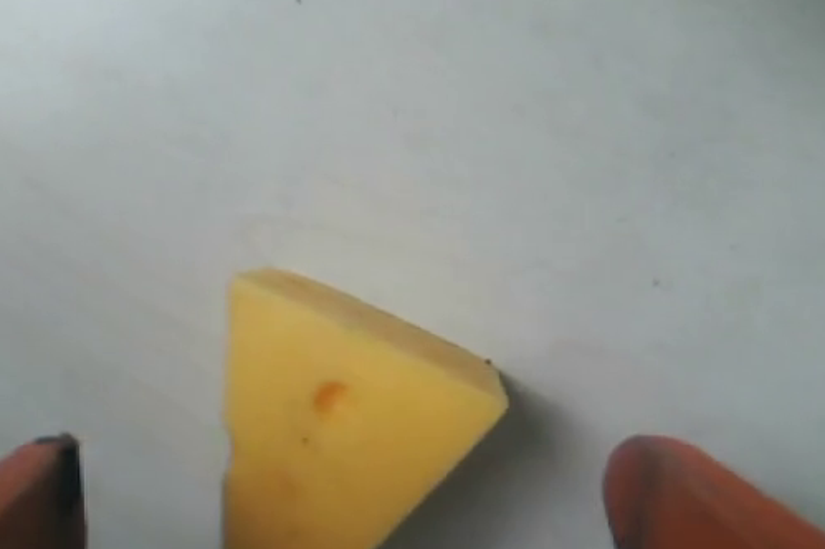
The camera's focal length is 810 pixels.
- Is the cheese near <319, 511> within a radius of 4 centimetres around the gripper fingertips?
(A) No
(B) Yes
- B
